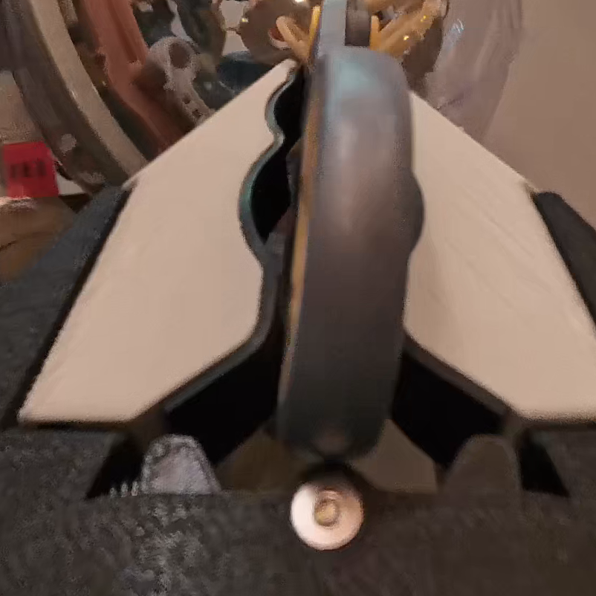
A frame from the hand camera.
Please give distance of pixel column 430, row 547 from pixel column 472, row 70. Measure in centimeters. 15 cm
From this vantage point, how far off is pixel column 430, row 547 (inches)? 2 in
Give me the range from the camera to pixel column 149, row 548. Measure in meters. 0.06 m
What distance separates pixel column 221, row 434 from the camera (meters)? 0.08 m
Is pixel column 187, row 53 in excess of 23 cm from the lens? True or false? False
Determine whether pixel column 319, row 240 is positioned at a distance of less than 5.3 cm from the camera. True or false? False
